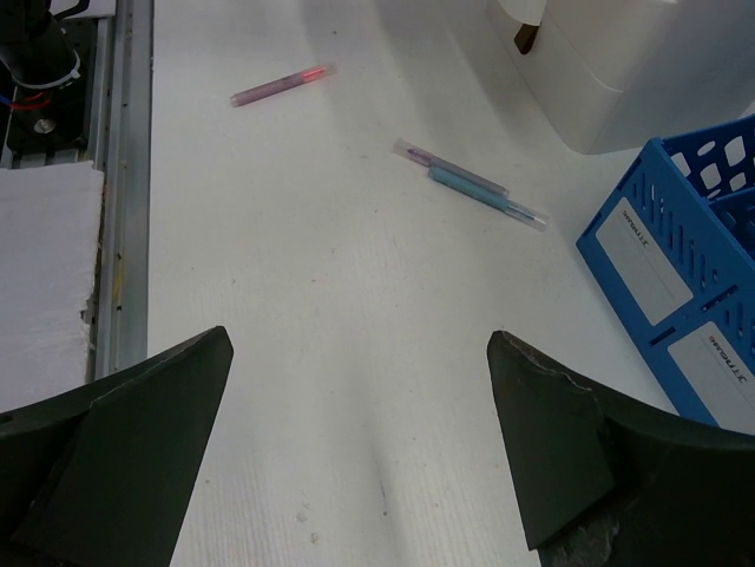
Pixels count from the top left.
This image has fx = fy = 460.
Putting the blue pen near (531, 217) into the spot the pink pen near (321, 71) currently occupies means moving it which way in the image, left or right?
left
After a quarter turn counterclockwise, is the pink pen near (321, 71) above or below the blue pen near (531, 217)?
below
